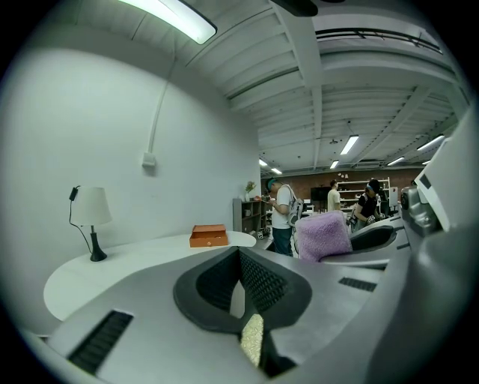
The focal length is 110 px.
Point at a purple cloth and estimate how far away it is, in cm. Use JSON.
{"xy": [323, 235], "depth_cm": 10.0}
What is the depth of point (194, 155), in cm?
105.1
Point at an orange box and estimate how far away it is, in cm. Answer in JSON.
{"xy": [203, 235], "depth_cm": 78.8}
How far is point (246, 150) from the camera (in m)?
1.89
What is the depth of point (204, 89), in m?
1.12
